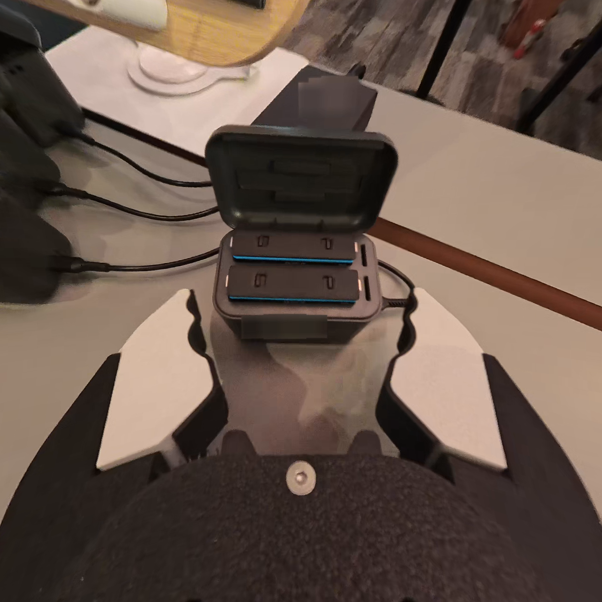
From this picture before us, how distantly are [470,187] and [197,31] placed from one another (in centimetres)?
21.3

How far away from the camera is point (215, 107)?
0.731ft

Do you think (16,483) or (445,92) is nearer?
(16,483)

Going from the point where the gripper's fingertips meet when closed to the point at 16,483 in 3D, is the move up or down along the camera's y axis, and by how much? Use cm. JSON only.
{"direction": "down", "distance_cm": 9.6}

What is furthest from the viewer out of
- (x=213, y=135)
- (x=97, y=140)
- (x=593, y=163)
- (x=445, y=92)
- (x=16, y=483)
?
(x=445, y=92)

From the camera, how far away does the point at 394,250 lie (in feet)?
0.602

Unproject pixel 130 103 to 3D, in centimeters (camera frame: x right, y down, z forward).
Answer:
(-14.7, -17.0, 21.8)

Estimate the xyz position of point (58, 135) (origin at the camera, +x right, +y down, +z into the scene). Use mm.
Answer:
(-187, -127, 194)

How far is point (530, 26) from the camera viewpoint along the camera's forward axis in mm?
1484

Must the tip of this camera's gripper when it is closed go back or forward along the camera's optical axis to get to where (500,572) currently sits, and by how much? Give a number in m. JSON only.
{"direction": "back", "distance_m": 0.105}

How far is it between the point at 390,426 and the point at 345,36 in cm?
220.8

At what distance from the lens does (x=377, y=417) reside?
7.7 centimetres

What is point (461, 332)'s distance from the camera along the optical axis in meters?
0.092

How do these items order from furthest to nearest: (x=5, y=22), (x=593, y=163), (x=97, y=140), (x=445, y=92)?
(x=445, y=92)
(x=593, y=163)
(x=97, y=140)
(x=5, y=22)

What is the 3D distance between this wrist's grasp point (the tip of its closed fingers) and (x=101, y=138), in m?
0.214

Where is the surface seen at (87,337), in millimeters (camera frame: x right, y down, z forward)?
(-125, 22, 148)

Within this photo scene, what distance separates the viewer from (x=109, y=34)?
9.87 inches

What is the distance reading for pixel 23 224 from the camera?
0.135m

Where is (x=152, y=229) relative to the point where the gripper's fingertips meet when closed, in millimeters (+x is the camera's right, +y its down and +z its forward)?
(-105, -42, 34)

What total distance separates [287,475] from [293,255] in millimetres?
84

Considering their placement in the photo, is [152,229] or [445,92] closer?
[152,229]

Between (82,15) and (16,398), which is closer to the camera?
(82,15)

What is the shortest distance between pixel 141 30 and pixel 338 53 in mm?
1892

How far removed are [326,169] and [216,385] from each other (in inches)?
3.69

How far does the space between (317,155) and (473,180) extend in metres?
0.184

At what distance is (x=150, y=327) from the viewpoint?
9.4 cm

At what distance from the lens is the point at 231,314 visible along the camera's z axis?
10.7cm
